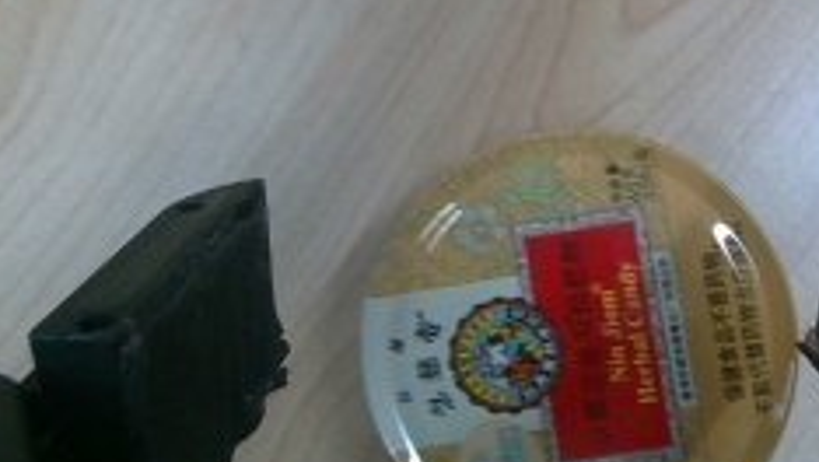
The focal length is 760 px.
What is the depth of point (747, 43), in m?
0.146
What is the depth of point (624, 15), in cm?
14.7
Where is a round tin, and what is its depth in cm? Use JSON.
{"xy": [579, 355], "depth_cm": 12.0}
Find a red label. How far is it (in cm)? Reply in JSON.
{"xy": [586, 264], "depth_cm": 12.1}
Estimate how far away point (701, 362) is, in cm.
11.9
